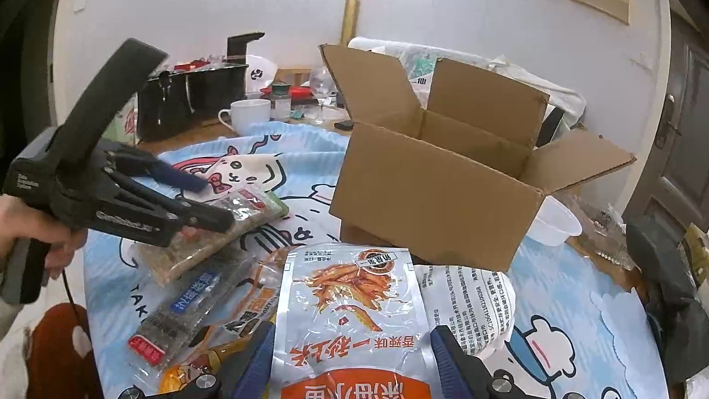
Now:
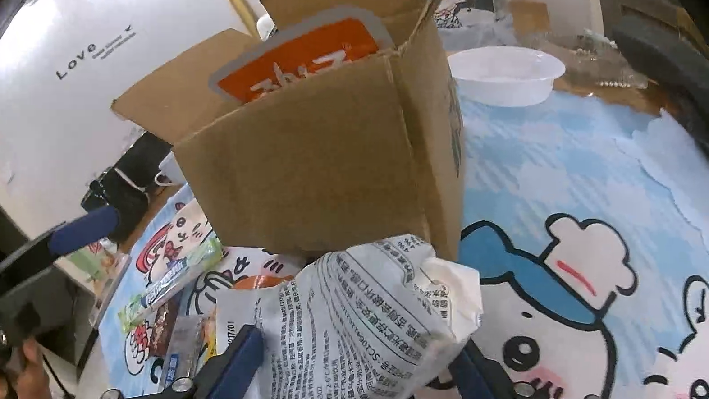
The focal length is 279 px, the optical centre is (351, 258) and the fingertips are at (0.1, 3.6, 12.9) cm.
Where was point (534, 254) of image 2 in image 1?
[521, 330]
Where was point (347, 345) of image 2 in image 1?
[462, 321]
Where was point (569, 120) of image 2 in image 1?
[565, 267]
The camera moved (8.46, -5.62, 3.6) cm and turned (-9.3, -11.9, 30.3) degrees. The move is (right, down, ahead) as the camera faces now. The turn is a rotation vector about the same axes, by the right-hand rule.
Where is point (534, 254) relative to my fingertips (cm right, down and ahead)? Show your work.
Same point in image 1: (521, 330)
Lens distortion: too large to triangulate
Depth ≈ 13.0 cm
Right of the camera ≈ 10.1 cm
Down from the camera ≈ -0.2 cm
From the fingertips = (right, down, depth) − fingertips = (10.1, -0.2, 13.0) − (0.1, 3.6, 12.9) = (10.0, -3.8, 0.1) cm
Between the fingers? no
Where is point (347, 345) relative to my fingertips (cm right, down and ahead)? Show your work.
Same point in image 1: (462, 321)
Lens distortion: small
Without the rotation = (462, 321) rotated by (9.3, 11.9, -30.3) degrees = (540, 194)
Parallax in x = 540 − 347 = 193 px
Pixels from centre = 540 − 351 = 189 px
Depth = (focal length × move right − pixels from centre × move ahead) ÷ parallax = (279 × 8.46 − 189 × 3.6) ÷ 193 = (2360.34 − 680.4) ÷ 193 = 1679.94 ÷ 193 = 8.7 cm
Right of the camera = (x − centre x) × depth ÷ focal length = (347 − 351) × 8.7 ÷ 279 = -0.1 cm
Down from the camera = (y − centre y) × depth ÷ focal length = (345 − 258) × 8.7 ÷ 279 = 2.7 cm
From the fingertips = (right, down, depth) − fingertips = (-0.1, 2.7, 8.7) − (0.1, 3.6, 12.9) = (-0.2, -0.9, -4.2) cm
Between the fingers? no
